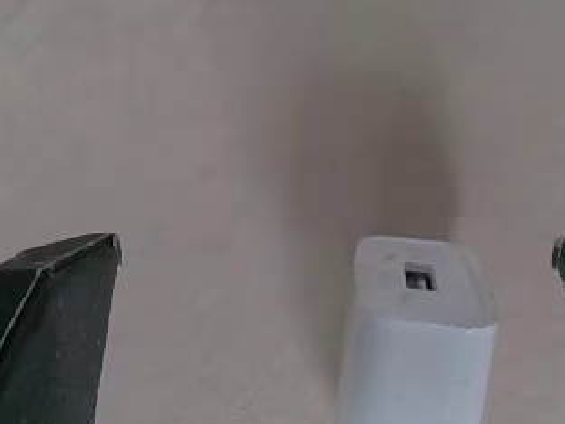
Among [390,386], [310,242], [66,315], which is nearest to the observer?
[66,315]

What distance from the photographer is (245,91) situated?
13.5 cm

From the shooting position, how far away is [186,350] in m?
0.154

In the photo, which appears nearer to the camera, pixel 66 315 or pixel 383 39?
pixel 66 315

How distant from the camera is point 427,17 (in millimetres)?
127

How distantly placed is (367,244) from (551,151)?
0.128 ft

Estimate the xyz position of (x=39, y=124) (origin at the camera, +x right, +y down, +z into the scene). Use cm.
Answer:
(-4.8, -1.7, 14.2)

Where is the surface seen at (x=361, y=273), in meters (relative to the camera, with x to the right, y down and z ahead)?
(0.013, 0.010, 0.120)

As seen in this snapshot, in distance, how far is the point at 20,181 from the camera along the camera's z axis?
14.6cm

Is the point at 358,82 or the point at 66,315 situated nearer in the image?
the point at 66,315

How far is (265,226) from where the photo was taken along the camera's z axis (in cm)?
14.3

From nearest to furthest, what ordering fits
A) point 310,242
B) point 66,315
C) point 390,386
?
point 66,315, point 390,386, point 310,242

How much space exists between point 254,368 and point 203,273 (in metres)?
0.024

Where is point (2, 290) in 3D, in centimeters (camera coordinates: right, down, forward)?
(-2.9, 0.8, 7.5)

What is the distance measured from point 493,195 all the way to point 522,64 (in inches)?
0.98

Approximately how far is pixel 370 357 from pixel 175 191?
53 millimetres

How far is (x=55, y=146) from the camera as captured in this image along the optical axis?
0.470 feet

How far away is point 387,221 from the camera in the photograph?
5.52 inches

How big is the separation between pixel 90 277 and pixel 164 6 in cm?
6.1

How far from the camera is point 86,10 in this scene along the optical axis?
134 millimetres

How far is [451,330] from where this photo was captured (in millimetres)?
110

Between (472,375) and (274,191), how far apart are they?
0.169 ft
